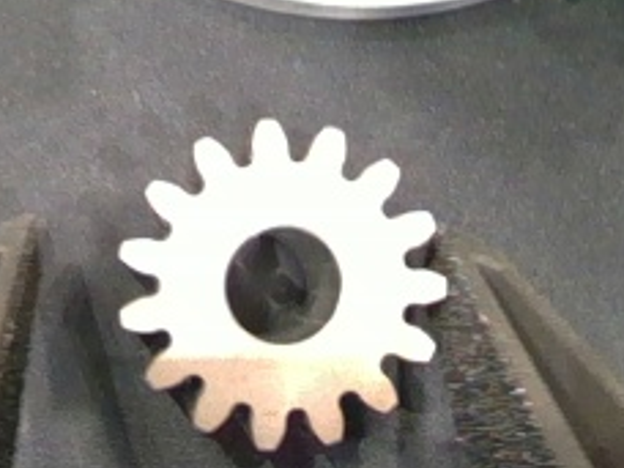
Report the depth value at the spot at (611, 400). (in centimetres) 9.6 cm
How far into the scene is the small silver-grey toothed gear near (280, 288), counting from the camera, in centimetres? 13.3 cm
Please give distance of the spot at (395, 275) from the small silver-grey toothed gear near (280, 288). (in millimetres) 23 mm
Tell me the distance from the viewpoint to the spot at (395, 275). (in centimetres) 11.6 cm
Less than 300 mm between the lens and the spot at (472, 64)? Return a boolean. true
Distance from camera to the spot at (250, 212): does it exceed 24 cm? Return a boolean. false
